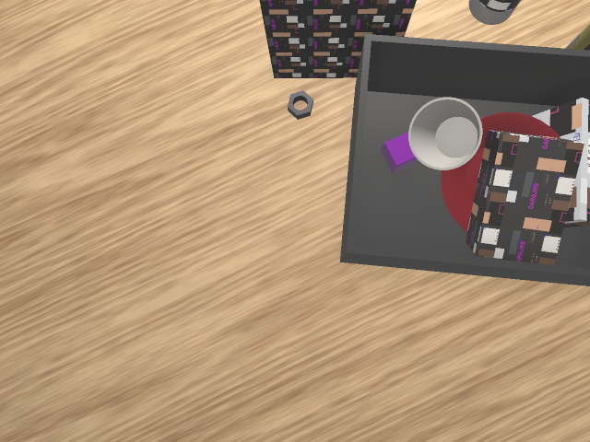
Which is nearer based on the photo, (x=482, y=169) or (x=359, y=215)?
(x=482, y=169)

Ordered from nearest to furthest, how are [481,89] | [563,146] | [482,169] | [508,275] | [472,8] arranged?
[563,146]
[482,169]
[508,275]
[481,89]
[472,8]

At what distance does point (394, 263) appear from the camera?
0.74 meters

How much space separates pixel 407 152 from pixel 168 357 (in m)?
0.49

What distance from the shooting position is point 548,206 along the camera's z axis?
64.8 centimetres

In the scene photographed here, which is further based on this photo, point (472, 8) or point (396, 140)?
point (472, 8)

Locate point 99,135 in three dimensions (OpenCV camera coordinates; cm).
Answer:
(-33.3, -14.5, 86.4)

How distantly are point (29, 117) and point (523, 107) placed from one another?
0.83 metres

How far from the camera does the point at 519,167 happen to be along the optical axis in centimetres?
64.1

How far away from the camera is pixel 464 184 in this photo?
74.3cm

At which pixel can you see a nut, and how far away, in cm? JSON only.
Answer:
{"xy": [296, 98], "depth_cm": 84.7}

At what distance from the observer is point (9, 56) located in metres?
0.89

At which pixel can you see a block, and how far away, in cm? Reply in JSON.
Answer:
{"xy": [398, 153], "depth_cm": 79.2}

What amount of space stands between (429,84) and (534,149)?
230 millimetres

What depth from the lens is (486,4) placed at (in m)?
0.82

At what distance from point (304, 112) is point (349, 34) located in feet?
0.51

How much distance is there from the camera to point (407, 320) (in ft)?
2.62

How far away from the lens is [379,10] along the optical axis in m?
0.66

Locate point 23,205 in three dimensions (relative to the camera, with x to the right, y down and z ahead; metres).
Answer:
(-0.454, -0.025, 0.851)
